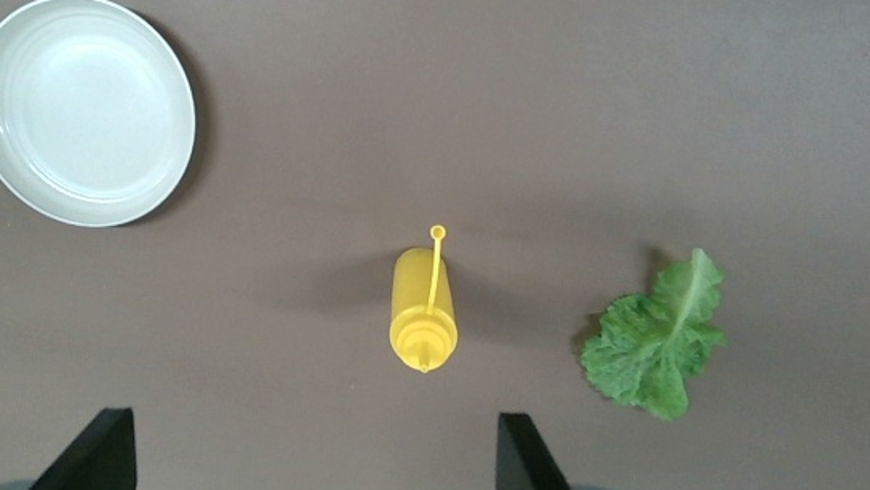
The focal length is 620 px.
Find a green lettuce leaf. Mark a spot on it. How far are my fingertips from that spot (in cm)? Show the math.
Where the fingertips would meet: at (321, 426), depth: about 16.4 cm
Green lettuce leaf: at (658, 337), depth: about 54.9 cm
Ahead = object depth - fingertip depth = 54.9 - 16.4 = 38.5 cm
Right of the fingertips: about 27.5 cm
Down from the fingertips: about 6.1 cm
Straight-line distance = sqrt(ahead^2 + right^2 + down^2) = sqrt(38.5^2 + 27.5^2 + 6.1^2) = 47.7 cm
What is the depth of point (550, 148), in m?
0.54
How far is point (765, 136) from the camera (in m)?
0.53
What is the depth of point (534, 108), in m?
0.53
